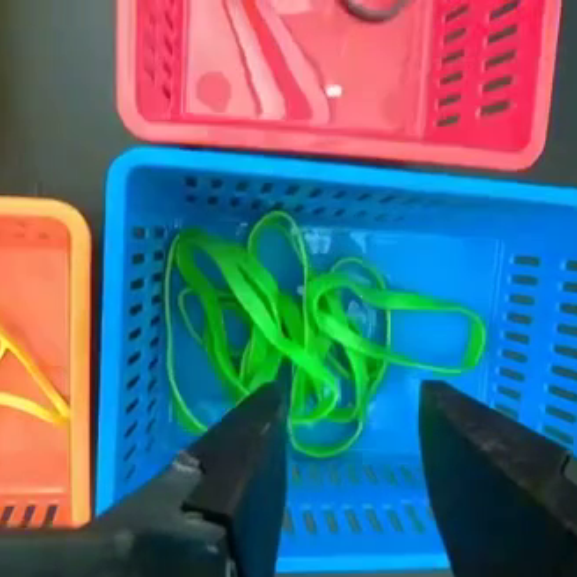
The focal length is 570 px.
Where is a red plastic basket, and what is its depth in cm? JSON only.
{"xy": [278, 76], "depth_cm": 19.4}
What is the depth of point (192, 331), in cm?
19.8
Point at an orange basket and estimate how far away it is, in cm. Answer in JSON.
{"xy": [29, 222], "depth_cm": 14.3}
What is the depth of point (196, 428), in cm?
20.3
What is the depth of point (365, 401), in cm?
20.9
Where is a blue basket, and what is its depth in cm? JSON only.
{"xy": [528, 252], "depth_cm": 20.6}
